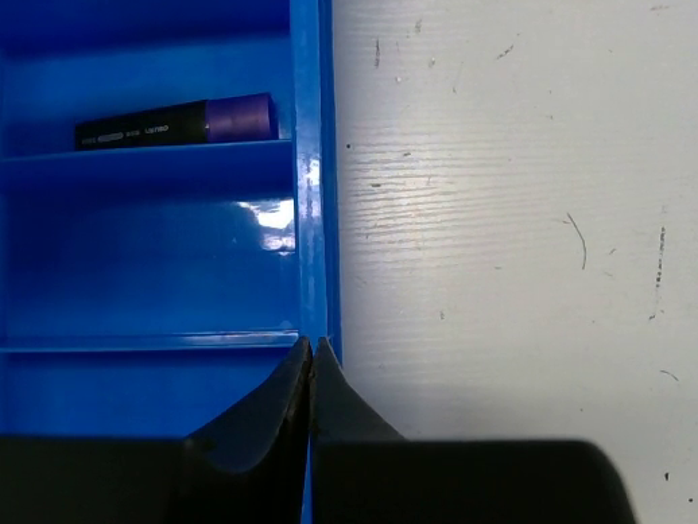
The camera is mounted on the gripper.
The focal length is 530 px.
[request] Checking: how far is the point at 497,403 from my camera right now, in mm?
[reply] 258 millimeters
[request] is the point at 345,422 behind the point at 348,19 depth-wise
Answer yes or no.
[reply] no
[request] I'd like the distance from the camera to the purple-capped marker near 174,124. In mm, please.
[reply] 262 millimeters
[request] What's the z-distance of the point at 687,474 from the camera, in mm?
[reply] 247 millimeters
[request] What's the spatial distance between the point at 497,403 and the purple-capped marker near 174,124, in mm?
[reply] 211 millimeters
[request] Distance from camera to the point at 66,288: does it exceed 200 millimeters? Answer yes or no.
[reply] yes
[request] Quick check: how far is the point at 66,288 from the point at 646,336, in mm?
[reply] 296 millimeters
